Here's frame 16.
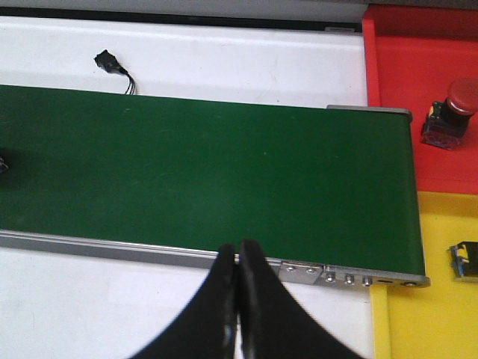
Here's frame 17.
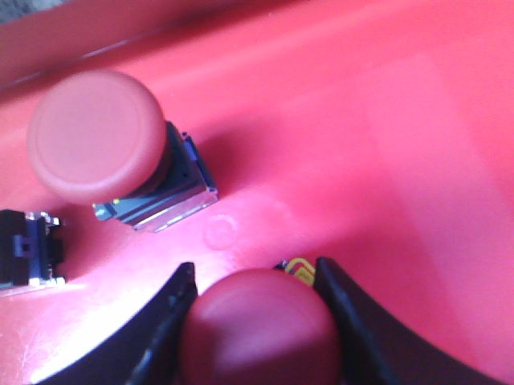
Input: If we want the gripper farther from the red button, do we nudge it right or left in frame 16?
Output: left
